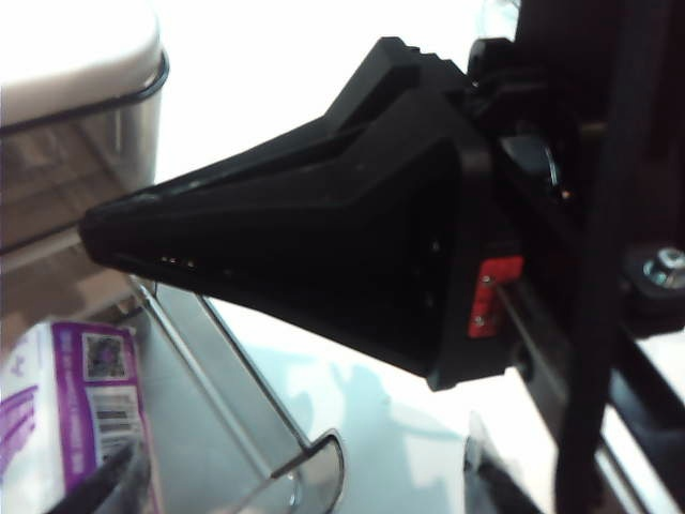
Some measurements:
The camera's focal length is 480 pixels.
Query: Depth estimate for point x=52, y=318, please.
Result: Approximately 16.0 centimeters.
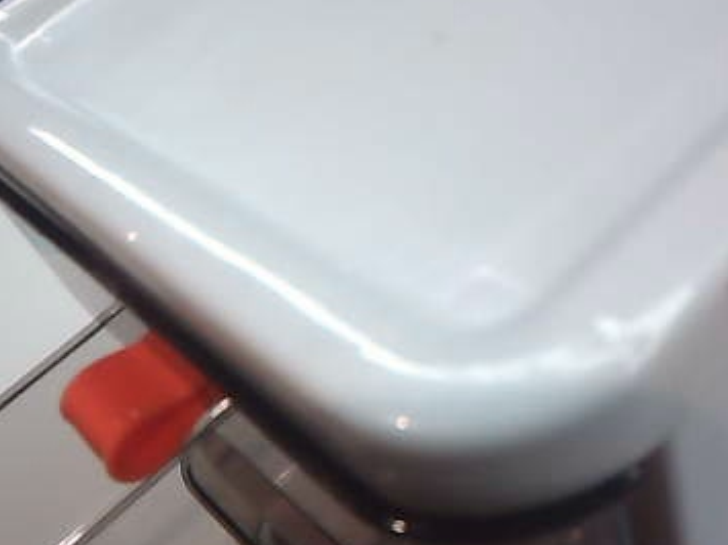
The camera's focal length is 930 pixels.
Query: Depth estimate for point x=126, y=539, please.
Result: Approximately 27.3 centimeters.
